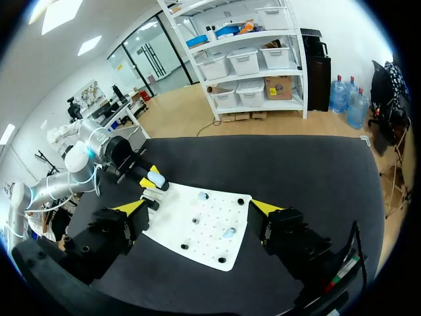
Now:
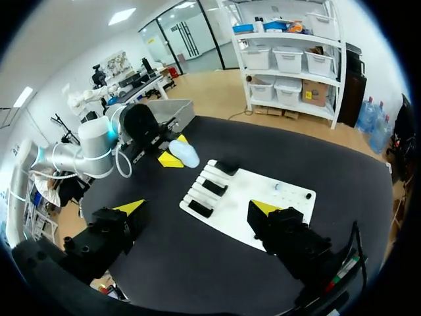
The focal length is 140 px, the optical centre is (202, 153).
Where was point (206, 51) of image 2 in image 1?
[174, 69]
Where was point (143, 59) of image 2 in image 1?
[114, 86]
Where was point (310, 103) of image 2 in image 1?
[276, 99]
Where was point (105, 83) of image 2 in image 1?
[80, 116]
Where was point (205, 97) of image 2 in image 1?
[175, 116]
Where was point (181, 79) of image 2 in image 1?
[152, 101]
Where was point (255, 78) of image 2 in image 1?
[217, 88]
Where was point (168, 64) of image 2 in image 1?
[139, 88]
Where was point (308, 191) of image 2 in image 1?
[241, 196]
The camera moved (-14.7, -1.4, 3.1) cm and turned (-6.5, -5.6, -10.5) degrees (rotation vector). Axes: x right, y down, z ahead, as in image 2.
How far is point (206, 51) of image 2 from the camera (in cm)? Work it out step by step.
Same point in image 1: (174, 69)
Lens distortion: too large to triangulate
Estimated depth ~ 308.6 cm
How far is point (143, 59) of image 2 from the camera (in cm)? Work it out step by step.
Same point in image 1: (114, 86)
Lens distortion: too large to triangulate
Estimated depth ~ 275.5 cm
